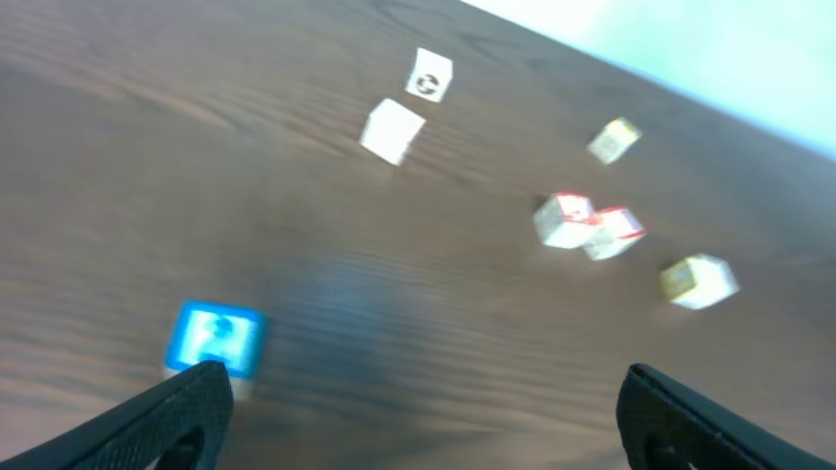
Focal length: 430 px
> Working up from the photo's lower edge, would the block near (x=393, y=124) be met sooner than the cube near (x=698, y=281)?
Options: yes | no
no
> A card covers exactly one half of the image, left or right. Which half must it be if the cube near (x=698, y=281) is hidden?
Options: right | left
right
> If a flashlight at the block near (x=393, y=124) were aimed straight at the cube near (x=698, y=281), which way across the photo would its beam point, left or right?
Options: left | right
right
